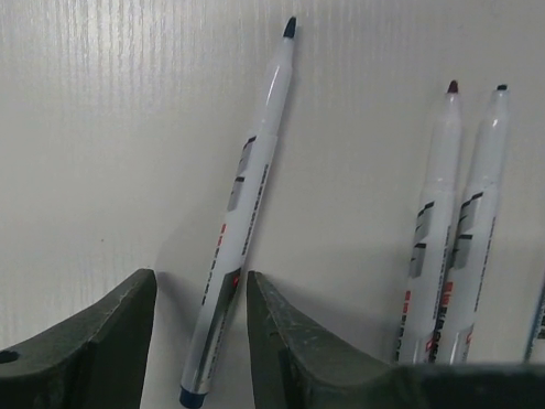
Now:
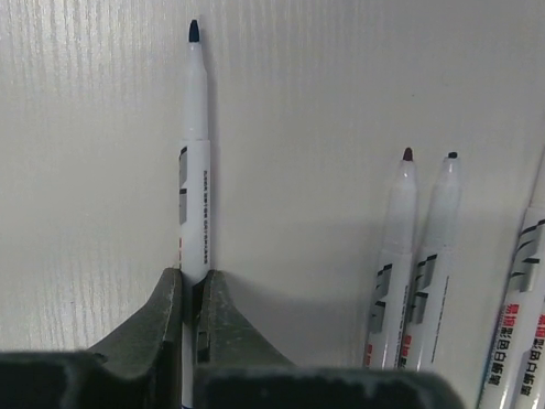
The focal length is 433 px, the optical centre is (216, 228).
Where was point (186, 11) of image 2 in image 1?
out of view
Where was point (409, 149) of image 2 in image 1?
[454, 82]
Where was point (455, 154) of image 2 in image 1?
[504, 87]
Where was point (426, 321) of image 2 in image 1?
[470, 265]
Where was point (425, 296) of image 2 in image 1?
[469, 237]
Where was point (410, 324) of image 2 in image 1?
[452, 269]
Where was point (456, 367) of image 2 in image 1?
[501, 321]
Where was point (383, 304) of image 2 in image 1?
[423, 246]
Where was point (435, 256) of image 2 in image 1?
[481, 194]
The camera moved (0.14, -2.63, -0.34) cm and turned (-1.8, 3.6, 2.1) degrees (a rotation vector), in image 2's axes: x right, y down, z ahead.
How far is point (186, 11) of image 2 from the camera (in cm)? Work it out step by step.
Same point in image 1: out of view, so can't triangulate
Estimated depth ≈ 13.2 cm
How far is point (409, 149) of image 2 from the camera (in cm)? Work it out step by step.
Same point in image 1: (454, 82)
Lens distortion: small
With the camera's turn undone = (454, 82) rotated by (1.8, -3.6, -2.1) degrees = (417, 64)
Disparity in y = 64 - 149 = -85 px
Pixels from centre = 64 - 228 = -164 px
Depth = (focal length · move down - pixels from centre · move ahead) / disparity = (433 · (-2.63) - (-164) · (-0.34)) / (-85) = (-1138.79 - 55.76) / (-85) = -1194.55 / (-85) = 14.1 cm
